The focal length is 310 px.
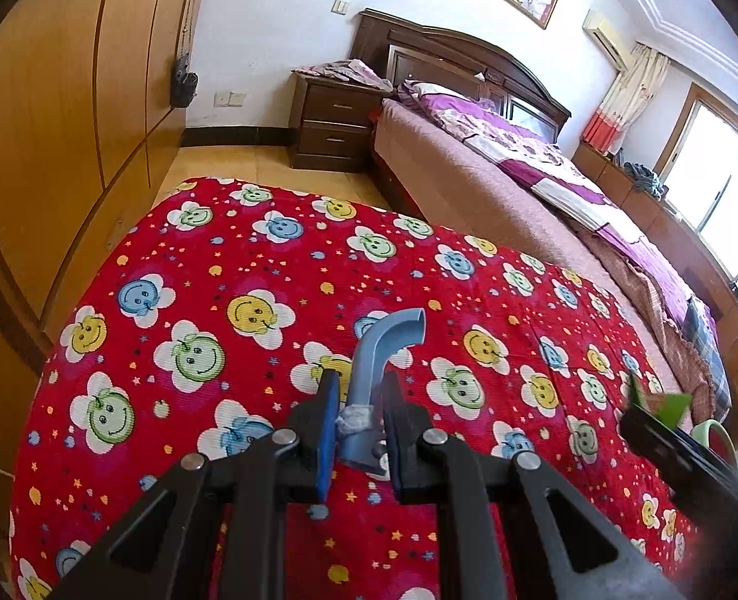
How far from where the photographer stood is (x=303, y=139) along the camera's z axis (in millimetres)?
1377

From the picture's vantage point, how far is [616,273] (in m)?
0.658

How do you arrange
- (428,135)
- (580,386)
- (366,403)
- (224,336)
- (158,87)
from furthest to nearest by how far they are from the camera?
1. (428,135)
2. (158,87)
3. (580,386)
4. (224,336)
5. (366,403)

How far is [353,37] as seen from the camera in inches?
49.74

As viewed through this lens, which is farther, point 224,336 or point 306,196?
point 306,196

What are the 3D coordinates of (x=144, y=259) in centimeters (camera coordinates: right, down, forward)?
(-15.0, -2.7, 16.2)

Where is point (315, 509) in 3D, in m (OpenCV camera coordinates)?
(-0.022, 0.088, 0.104)

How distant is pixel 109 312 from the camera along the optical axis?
129 mm

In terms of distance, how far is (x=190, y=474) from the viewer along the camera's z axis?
0.055 metres

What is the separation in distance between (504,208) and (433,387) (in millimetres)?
805

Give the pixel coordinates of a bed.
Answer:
[541,171]

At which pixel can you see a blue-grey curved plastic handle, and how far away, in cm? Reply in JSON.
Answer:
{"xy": [385, 340], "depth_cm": 12.7}

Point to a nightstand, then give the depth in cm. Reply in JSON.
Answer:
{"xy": [336, 121], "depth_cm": 136.3}

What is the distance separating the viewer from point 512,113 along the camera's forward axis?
1.852 meters

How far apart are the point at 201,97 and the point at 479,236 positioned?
1616mm

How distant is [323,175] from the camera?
58.69 inches

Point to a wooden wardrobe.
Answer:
(60,121)

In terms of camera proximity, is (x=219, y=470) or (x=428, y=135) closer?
(x=219, y=470)

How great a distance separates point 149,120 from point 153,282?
1039 millimetres

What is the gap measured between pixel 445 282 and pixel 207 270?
0.171 meters

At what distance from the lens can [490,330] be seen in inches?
8.22
